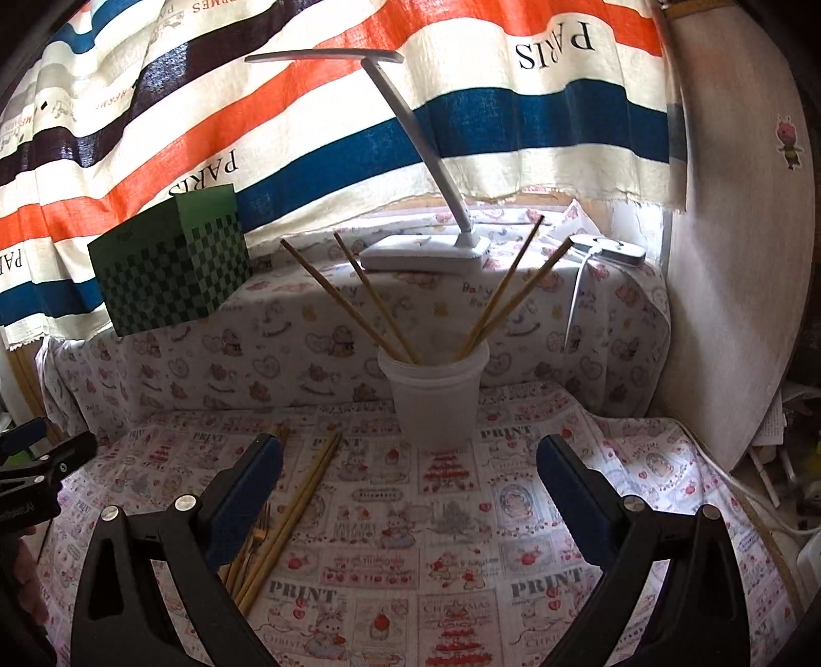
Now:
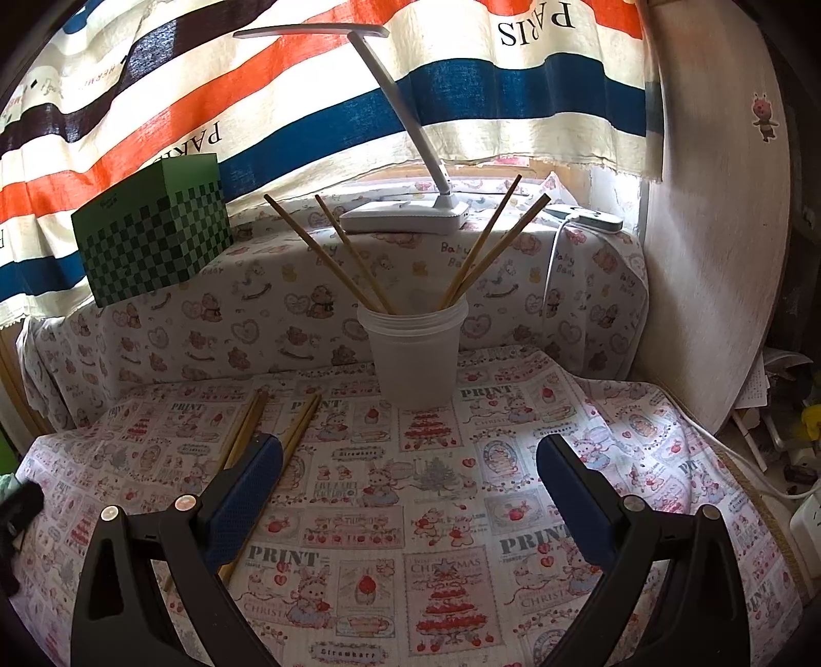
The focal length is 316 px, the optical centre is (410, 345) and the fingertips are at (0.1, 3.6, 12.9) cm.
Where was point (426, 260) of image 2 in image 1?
[447, 301]
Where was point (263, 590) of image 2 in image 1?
[282, 622]
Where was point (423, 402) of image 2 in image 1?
[443, 443]
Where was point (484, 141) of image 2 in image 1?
[505, 177]
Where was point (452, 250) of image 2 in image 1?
[474, 290]
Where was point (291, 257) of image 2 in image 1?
[311, 297]
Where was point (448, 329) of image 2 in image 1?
[468, 378]
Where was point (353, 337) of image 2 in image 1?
[374, 376]
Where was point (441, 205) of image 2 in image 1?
[462, 244]
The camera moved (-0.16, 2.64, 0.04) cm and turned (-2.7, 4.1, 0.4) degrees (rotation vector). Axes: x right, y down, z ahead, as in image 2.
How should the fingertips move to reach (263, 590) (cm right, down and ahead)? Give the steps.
Same point in image 1: (282, 622)
Lens distortion: too large to triangulate
Depth ≈ 14.4 cm
Right of the camera ≈ -9.7 cm
Down from the camera ≈ 16.1 cm
From the fingertips = (right, down, depth) − fingertips = (-9.7, 16.1, 14.4) − (0.1, 3.6, 12.9) = (-9.8, 12.5, 1.5) cm
Between the fingers? no
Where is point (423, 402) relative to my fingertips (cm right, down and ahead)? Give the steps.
Same point in image 1: (443, 443)
Lens distortion: too large to triangulate
Depth ≈ 29.2 cm
Right of the camera = (x − centre x) × depth ÷ focal length = (423 − 410) × 29.2 ÷ 316 = 1.2 cm
Down from the camera = (y − centre y) × depth ÷ focal length = (402 − 345) × 29.2 ÷ 316 = 5.3 cm
From the fingertips = (right, down, depth) − fingertips = (1.2, 5.3, 29.2) − (0.1, 3.6, 12.9) = (1.1, 1.7, 16.3) cm
Between the fingers? no
